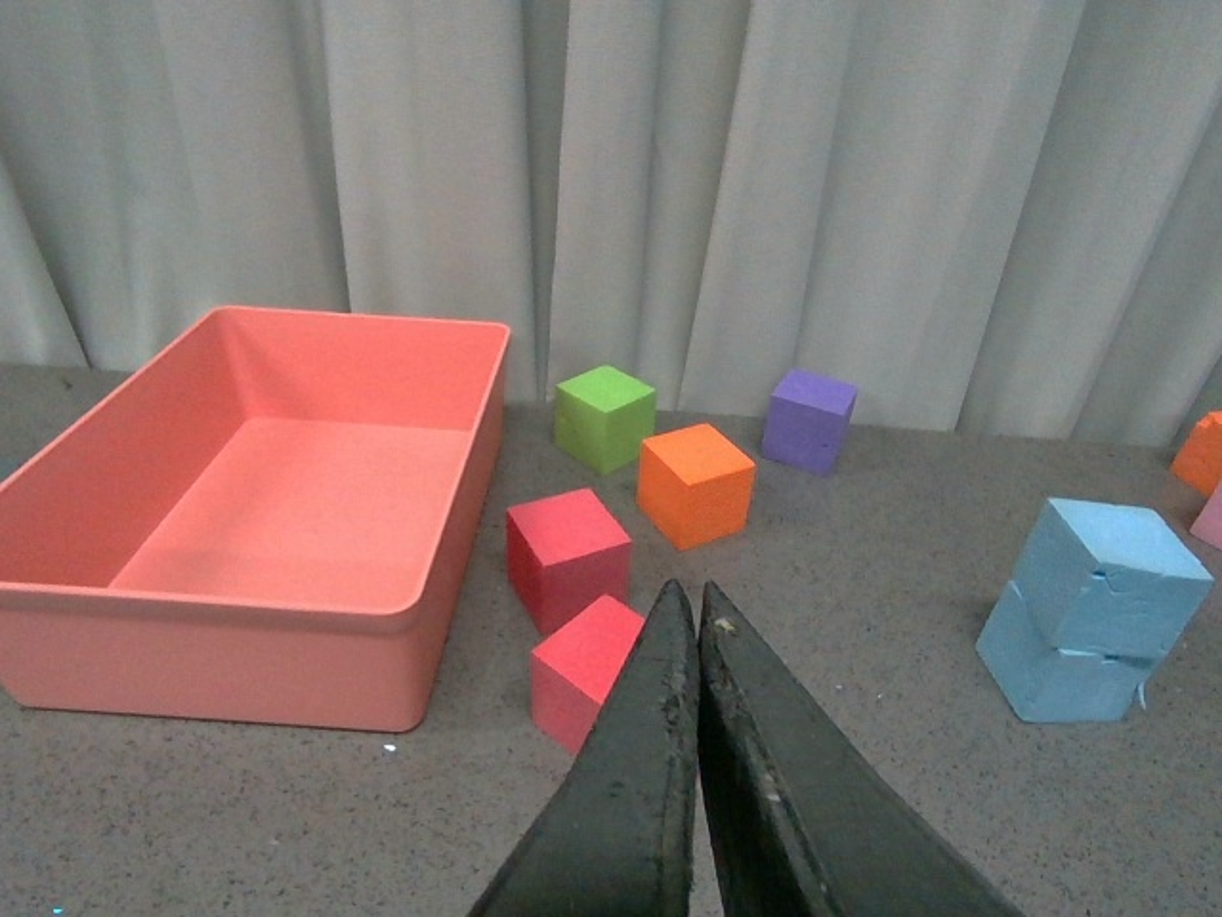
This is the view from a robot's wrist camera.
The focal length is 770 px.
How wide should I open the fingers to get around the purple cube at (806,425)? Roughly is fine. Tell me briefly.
Just about 0.07 meters.

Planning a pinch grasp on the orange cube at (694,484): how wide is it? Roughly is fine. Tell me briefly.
Around 0.08 meters, I'd say.

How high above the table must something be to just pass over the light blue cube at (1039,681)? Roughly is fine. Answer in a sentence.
Its top is 0.06 meters up.

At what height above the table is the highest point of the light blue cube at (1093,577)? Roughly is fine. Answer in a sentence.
Its top is 0.12 meters up.

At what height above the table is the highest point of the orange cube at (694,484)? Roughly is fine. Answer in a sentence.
Its top is 0.06 meters up.

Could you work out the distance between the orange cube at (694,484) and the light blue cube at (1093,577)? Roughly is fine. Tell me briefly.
Best guess: 0.24 meters.

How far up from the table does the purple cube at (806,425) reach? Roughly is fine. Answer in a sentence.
Its top is 0.07 meters up.

